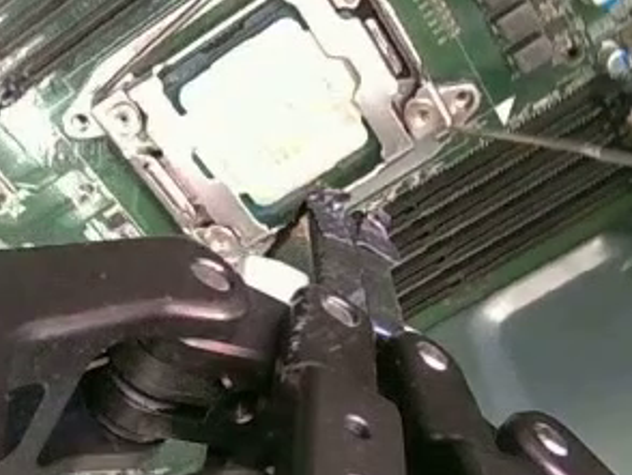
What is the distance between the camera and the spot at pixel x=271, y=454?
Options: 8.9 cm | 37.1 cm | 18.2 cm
8.9 cm
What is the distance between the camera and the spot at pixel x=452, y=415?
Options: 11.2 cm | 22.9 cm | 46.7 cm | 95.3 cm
11.2 cm
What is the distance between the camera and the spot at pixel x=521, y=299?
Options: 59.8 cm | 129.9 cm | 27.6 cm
27.6 cm
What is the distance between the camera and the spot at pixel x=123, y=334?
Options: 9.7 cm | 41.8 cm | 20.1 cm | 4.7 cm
9.7 cm
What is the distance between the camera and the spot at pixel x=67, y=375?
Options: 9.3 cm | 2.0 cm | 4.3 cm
9.3 cm
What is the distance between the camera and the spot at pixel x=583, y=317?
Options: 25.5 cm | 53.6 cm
25.5 cm
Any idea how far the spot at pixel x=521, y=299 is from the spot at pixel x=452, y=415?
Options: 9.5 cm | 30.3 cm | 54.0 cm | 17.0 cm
17.0 cm
